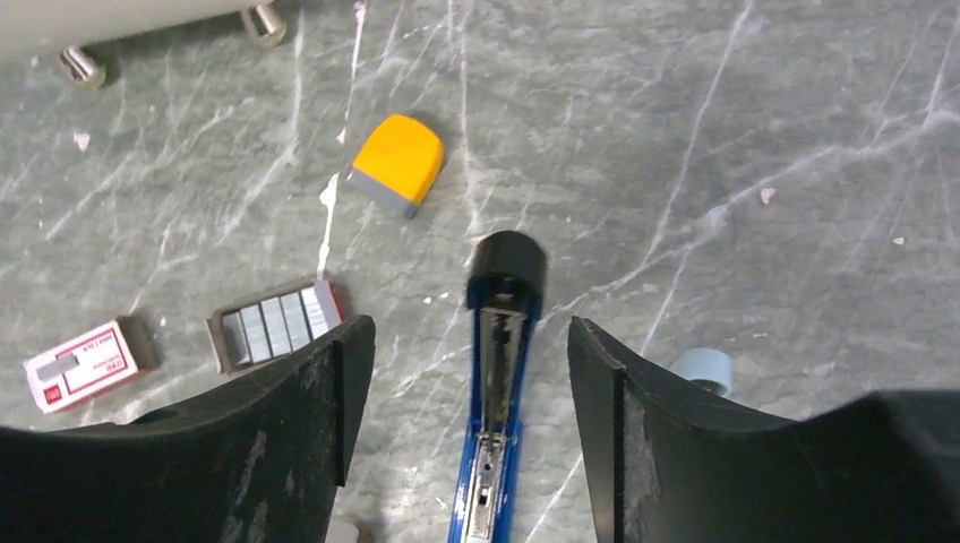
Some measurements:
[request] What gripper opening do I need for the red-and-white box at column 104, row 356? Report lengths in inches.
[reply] roughly 1.5 in
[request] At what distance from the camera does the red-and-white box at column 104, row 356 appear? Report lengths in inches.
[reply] Approximately 11.8 in.
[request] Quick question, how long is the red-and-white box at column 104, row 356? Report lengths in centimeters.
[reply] Somewhere around 7.4 cm.
